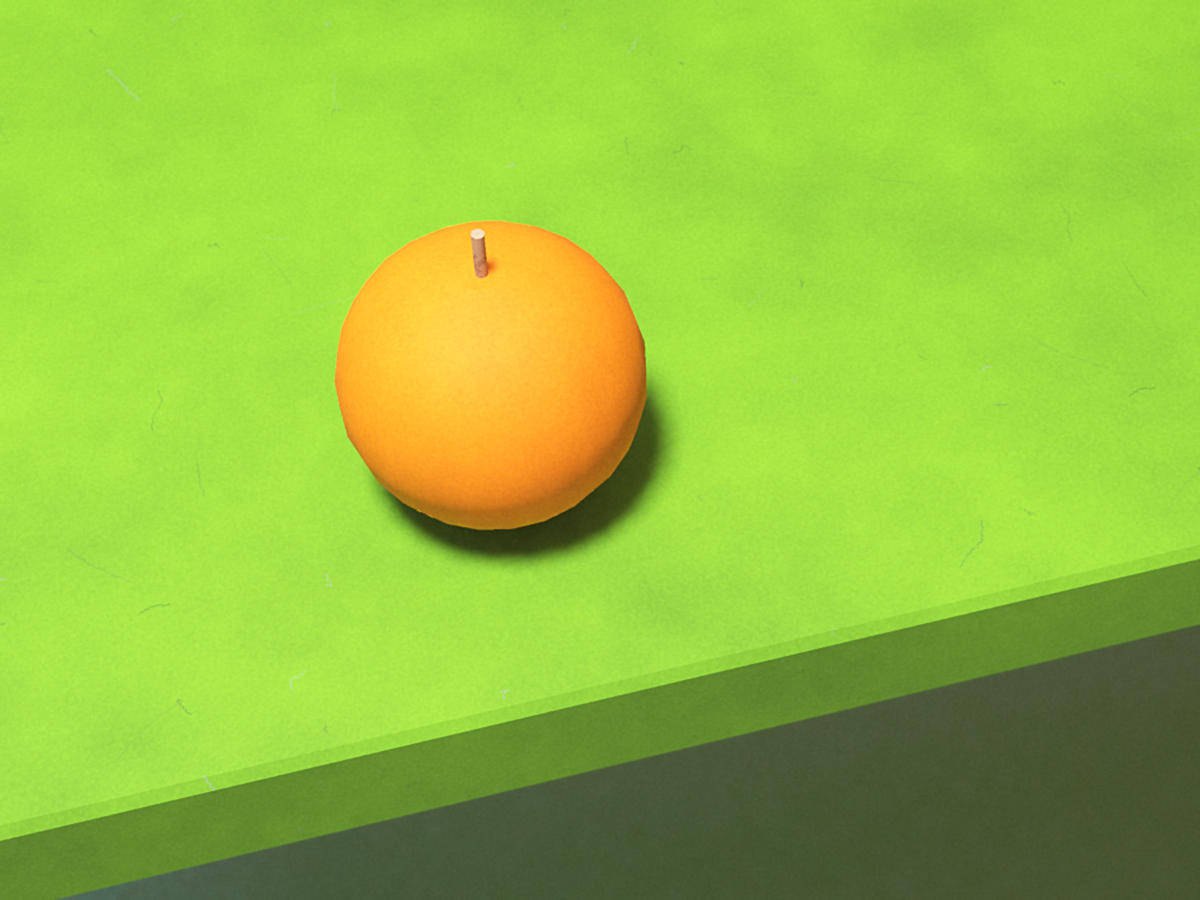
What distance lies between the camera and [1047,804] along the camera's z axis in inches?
40.42

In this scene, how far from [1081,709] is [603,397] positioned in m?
0.79

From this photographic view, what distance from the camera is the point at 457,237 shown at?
1.145ft

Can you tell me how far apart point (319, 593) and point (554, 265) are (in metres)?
0.08

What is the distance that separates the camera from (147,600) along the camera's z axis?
0.36 metres

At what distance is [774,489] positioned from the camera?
378mm

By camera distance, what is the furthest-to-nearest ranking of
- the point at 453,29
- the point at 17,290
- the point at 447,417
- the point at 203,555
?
the point at 453,29
the point at 17,290
the point at 203,555
the point at 447,417

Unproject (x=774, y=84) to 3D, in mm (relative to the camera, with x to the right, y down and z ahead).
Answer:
(44, -91, 459)

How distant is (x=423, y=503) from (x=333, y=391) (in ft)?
0.19

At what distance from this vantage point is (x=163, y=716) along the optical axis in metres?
0.35

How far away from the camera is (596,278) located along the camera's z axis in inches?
13.77

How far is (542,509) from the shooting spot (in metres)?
0.35

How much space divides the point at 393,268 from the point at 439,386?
2.9 centimetres

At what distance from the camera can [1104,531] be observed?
370 mm

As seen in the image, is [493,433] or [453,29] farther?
[453,29]

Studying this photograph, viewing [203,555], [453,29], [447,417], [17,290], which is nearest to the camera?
[447,417]

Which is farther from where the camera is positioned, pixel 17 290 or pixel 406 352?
pixel 17 290

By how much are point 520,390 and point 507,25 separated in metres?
0.17

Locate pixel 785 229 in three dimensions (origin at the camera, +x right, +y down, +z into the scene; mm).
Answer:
(43, -51, 427)

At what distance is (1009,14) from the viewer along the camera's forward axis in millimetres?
475

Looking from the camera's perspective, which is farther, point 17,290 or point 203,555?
point 17,290

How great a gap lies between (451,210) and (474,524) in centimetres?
10.8

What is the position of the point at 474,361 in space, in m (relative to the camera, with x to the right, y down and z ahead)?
(-0.023, -0.016, 0.333)
